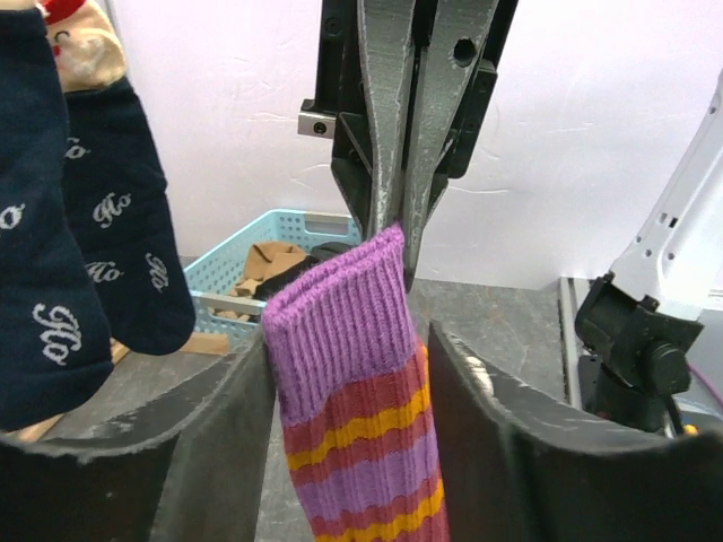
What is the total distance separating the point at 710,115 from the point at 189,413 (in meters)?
0.428

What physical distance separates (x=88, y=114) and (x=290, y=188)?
1.717ft

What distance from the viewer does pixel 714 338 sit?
596 mm

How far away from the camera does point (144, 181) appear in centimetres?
32.4

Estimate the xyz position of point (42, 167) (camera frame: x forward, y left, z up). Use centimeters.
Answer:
(20.5, 13.5, 4.4)

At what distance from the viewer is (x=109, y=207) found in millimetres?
325

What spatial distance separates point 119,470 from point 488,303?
2.233 ft

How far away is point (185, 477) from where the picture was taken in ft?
0.212

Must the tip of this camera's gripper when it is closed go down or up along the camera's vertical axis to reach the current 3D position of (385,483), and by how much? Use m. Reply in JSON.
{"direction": "down", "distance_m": 0.045}

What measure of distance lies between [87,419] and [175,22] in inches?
23.18

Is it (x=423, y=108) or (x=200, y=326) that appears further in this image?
(x=200, y=326)

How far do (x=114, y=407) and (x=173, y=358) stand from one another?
0.306 feet

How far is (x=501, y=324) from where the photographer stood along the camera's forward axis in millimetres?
647

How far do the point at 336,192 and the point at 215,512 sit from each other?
0.741m

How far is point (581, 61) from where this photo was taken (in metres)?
0.616

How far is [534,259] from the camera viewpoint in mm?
746

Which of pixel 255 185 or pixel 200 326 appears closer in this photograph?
pixel 200 326

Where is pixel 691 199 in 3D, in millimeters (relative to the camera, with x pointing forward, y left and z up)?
(367, -249, 54)

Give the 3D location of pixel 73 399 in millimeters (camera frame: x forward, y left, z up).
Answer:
(248, 148, -66)

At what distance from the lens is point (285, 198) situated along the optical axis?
82.8cm

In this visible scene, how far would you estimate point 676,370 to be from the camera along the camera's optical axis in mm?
389

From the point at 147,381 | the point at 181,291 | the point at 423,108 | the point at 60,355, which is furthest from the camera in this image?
the point at 147,381

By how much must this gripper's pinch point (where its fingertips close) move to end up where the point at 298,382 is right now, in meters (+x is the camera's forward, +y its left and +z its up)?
(-0.018, 0.014, -0.011)

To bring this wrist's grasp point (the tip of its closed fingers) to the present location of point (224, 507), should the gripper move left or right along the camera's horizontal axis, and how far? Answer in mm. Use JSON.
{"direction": "left", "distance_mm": 21}

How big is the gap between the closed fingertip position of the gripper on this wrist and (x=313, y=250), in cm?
63.9

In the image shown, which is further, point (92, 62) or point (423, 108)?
point (92, 62)

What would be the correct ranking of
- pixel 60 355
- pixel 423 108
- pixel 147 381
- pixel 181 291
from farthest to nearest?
pixel 147 381
pixel 181 291
pixel 60 355
pixel 423 108
